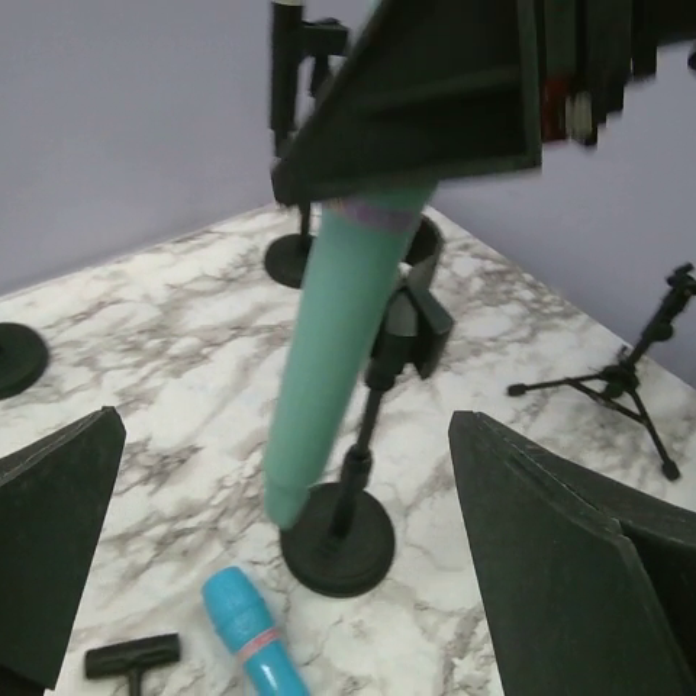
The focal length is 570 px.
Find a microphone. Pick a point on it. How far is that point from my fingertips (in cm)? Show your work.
Where the fingertips would meet: pixel (289, 426), depth: about 14.9 cm
Microphone: pixel (238, 609), depth: about 44.4 cm
Ahead = object depth - fingertip depth = 44.4 - 14.9 = 29.5 cm
Right of the fingertips: about -5.3 cm
Down from the fingertips: about 18.1 cm
Total distance = sqrt(ahead^2 + right^2 + down^2) = sqrt(29.5^2 + (-5.3)^2 + 18.1^2) = 35.0 cm
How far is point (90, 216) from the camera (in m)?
0.729
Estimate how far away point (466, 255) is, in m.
0.864
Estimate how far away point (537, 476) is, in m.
0.096
